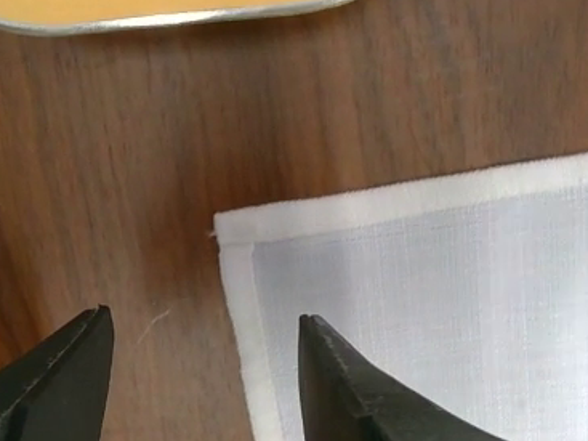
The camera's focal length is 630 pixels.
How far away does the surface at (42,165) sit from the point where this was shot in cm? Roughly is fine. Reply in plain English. That's 17 cm.
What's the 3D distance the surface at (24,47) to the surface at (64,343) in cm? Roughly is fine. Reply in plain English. Around 9 cm.
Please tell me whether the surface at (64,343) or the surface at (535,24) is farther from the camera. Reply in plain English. The surface at (535,24) is deeper.
